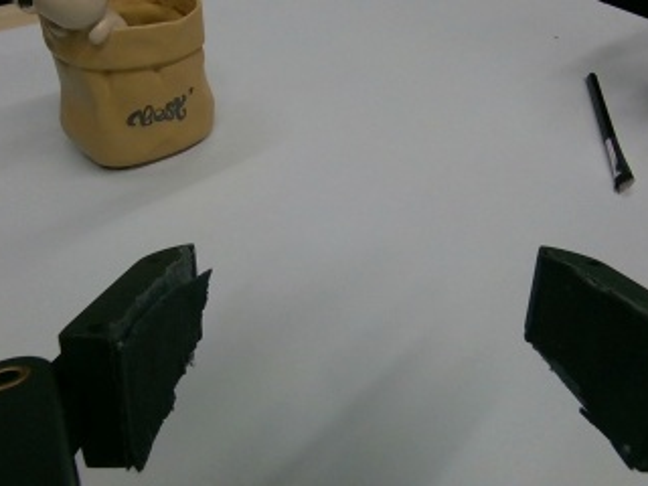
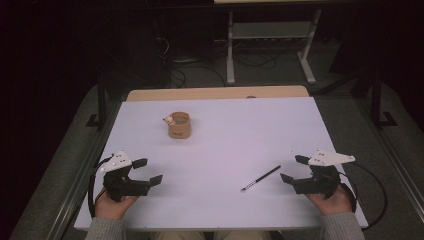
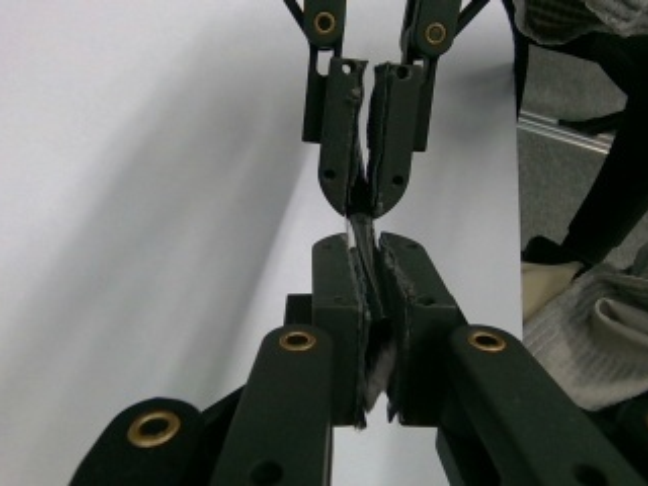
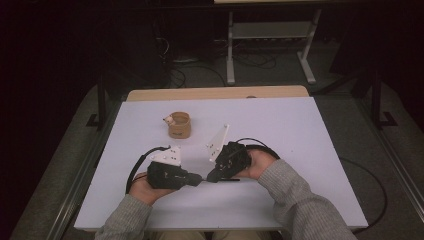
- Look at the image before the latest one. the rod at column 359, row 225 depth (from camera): 106 mm
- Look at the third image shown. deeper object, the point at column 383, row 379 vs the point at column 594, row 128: the point at column 594, row 128
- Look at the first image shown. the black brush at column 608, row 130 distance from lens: 323 mm
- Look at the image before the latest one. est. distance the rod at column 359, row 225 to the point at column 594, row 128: 1499 mm
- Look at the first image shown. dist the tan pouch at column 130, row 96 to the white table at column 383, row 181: 147 mm
